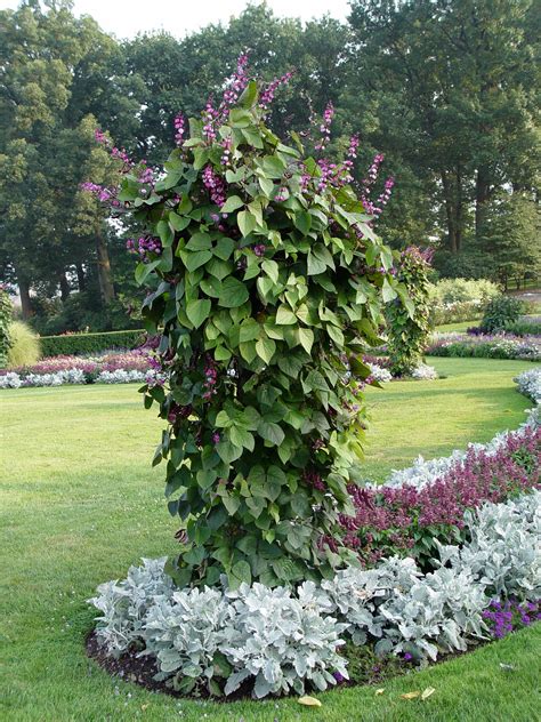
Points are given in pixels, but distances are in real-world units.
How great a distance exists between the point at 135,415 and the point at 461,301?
20.0 meters

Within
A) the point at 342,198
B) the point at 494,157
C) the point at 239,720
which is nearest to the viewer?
the point at 239,720

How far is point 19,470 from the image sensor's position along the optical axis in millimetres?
6715

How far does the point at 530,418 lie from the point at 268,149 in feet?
15.6

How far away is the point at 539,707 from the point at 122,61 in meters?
40.0

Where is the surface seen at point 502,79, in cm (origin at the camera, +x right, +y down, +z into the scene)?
(1303, -1578, 3612)

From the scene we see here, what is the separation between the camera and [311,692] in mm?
2547

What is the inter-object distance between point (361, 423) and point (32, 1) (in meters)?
41.6

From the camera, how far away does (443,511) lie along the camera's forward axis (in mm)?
3357

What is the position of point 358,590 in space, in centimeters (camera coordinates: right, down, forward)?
(39, 101, 284)

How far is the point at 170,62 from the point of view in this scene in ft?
122

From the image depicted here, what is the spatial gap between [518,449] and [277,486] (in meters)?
2.58

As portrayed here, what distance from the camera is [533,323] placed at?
19.3m

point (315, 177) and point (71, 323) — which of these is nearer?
point (315, 177)

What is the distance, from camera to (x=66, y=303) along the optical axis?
125ft

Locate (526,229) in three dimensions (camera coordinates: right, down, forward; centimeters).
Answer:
(1302, -670, 3272)

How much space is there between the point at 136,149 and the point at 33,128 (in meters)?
5.70

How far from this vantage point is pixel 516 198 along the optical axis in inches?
1358

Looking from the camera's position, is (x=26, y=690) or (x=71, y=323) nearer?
(x=26, y=690)

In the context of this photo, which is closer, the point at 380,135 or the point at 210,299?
the point at 210,299

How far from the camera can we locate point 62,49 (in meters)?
35.8

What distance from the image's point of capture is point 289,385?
2670 mm

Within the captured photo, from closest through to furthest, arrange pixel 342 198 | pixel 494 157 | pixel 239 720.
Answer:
pixel 239 720 → pixel 342 198 → pixel 494 157
